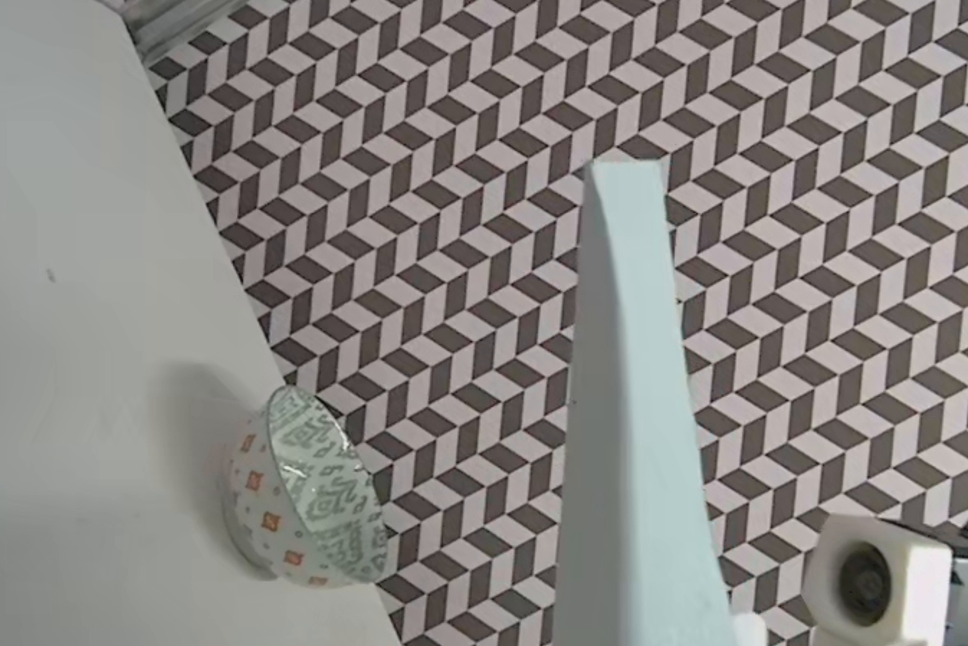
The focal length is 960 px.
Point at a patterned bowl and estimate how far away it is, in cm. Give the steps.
Position in the image: (309, 535)
Edges: (275, 391), (320, 586)
Size in pixels = sqrt((320 - 275)^2 + (586 - 391)^2) = 200 px
Real size: about 11.1 cm
Depth = focal length * real size / size in pixels = 960 * 11.1 / 200 = 53.3 cm
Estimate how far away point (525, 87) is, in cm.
75.5
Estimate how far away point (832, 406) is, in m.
0.717
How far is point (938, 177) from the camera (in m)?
0.711
